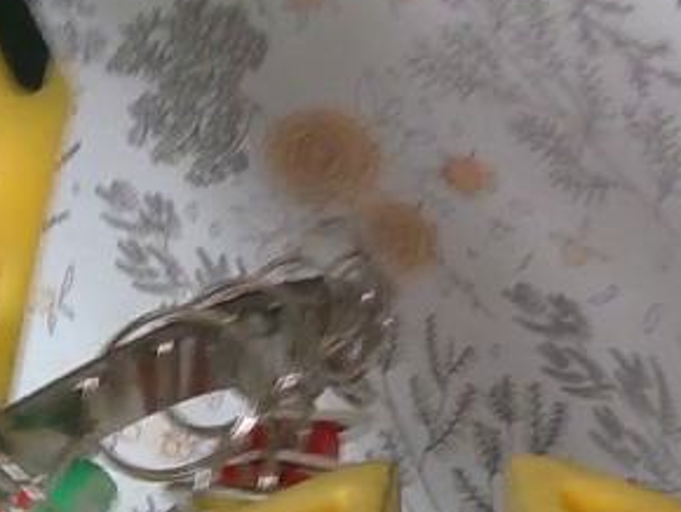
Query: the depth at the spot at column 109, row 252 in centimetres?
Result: It's roughly 31.2 cm from the lens.
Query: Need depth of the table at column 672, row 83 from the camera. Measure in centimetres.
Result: 36.5 cm.
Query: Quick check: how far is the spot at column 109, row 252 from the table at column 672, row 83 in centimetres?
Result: The distance is about 23.0 cm.
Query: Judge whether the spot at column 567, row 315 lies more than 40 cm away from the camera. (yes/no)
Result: No
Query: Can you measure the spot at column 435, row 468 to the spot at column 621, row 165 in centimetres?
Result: Around 13.8 cm.
